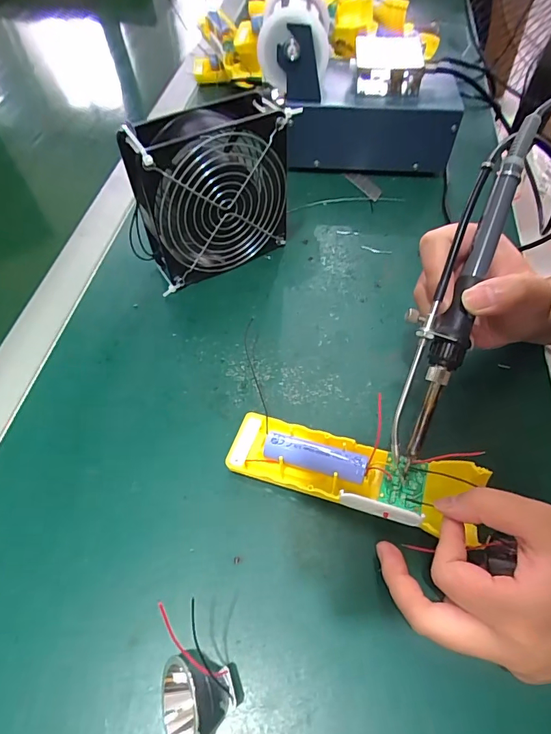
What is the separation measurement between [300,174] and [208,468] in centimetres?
35.6

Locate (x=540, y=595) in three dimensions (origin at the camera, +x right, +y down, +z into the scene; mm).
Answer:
(118, 102, 178)

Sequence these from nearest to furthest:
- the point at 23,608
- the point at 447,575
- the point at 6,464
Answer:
1. the point at 447,575
2. the point at 23,608
3. the point at 6,464

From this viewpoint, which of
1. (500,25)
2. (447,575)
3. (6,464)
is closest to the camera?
(447,575)

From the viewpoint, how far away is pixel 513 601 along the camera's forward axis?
17.8cm

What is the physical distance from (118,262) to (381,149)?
0.299 meters

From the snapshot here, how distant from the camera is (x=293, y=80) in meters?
0.411

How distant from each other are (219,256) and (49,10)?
1029 mm

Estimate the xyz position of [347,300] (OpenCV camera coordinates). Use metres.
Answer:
(0.065, -0.060, 0.380)

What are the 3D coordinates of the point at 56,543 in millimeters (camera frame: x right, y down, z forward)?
(-135, 110, 263)

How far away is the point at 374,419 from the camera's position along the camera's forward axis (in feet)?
1.017

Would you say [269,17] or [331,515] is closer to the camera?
[331,515]

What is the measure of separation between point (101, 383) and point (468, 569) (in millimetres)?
278

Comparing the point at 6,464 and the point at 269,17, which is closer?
the point at 6,464

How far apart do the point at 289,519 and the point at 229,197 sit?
0.823 feet

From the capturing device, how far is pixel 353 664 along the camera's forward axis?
222mm

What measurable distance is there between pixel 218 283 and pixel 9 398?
190mm

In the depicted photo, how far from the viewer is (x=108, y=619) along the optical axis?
0.781 ft

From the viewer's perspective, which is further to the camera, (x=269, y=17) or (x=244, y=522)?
(x=269, y=17)

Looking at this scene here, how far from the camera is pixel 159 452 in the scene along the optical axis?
0.302 meters

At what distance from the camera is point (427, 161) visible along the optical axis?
461 mm

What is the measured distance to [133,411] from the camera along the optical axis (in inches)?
12.57

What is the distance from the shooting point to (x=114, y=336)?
1.175 feet
